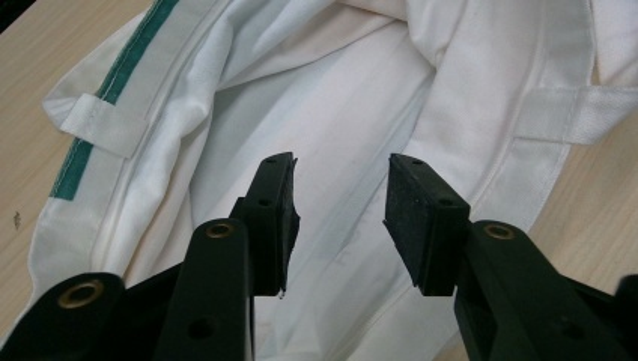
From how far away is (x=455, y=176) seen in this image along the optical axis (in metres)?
0.171

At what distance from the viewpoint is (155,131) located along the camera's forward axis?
0.631 feet

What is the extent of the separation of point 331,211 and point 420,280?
113mm

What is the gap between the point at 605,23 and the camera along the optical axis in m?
0.170

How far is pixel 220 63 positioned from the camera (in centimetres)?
20.4

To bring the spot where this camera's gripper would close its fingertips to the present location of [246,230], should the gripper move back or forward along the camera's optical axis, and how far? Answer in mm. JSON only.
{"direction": "back", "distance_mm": 31}

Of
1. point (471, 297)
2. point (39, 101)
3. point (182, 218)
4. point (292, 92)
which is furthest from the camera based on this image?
point (39, 101)

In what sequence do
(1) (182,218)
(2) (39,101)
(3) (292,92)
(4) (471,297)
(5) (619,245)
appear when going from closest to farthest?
1. (4) (471,297)
2. (5) (619,245)
3. (1) (182,218)
4. (3) (292,92)
5. (2) (39,101)

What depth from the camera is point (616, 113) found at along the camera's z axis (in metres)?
0.123

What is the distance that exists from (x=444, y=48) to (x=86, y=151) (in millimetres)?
204

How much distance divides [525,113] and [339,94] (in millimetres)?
115

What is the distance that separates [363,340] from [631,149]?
17.7 centimetres

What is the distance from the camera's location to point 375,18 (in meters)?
0.237

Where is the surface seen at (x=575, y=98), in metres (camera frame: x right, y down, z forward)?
(0.104, -0.033, 0.132)

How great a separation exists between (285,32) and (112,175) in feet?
0.449

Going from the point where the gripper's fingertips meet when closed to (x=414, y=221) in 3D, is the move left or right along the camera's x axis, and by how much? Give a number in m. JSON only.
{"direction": "right", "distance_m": 0.022}

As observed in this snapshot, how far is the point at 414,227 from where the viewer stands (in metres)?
0.092

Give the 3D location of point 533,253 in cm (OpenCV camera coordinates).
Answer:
(4.5, 1.5, 6.8)

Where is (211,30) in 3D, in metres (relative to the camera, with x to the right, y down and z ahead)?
(-0.066, -0.093, 0.201)

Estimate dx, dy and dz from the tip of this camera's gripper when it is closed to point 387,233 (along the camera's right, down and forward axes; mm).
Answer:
(28, 30, 51)

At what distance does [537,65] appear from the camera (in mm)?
155

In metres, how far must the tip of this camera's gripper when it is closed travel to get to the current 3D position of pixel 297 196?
0.103

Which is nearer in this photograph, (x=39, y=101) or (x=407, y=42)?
(x=407, y=42)

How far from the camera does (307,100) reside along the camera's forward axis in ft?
0.758

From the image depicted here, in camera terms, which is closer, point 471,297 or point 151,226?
point 471,297

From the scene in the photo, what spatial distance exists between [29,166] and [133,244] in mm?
184

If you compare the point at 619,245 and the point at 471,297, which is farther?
the point at 619,245
